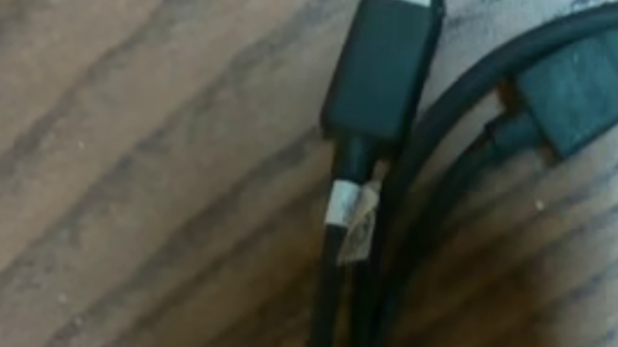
Query: What depth would a depth sensor at the camera report for point x=207, y=40?
A. 12.1 cm B. 5.6 cm
Result: A
Query: In the actual world, point x=466, y=299 is how far from point x=538, y=292?
Result: 1.1 cm
Query: Point x=52, y=188 and point x=390, y=98: which of them is farther from the lens?
A. point x=390, y=98 B. point x=52, y=188
Result: B
Query: Give the depth of point x=33, y=170 relative to the camera.
A. 24.4 cm B. 13.0 cm
Result: B
Query: how far point x=207, y=40 from point x=332, y=31
A. 17.8 cm B. 2.0 cm C. 4.1 cm D. 8.5 cm
Result: B
Query: What's the camera depth reading for point x=538, y=292?
A. 6.4 cm B. 10.9 cm
Result: B
Query: Could you estimate how far point x=466, y=299 is from the camera?
A. 20.8 cm B. 38.7 cm C. 11.2 cm
Result: C
Query: how far is point x=33, y=170 from point x=52, y=188 in real life
Result: 0.4 cm
